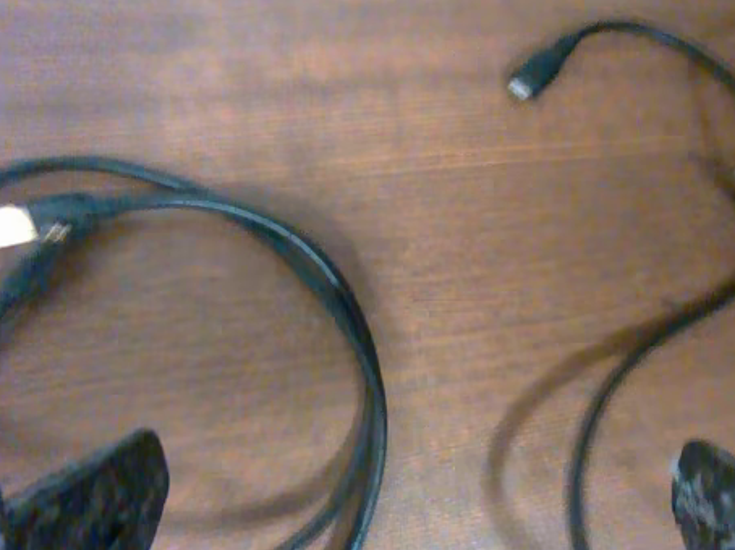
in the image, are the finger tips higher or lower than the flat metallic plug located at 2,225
The finger tips are lower in the image.
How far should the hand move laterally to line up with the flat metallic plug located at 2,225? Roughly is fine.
The side offset from the fingertips to the flat metallic plug located at 2,225 works out to 6 in to the left.
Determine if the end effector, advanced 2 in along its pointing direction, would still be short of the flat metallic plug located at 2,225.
yes
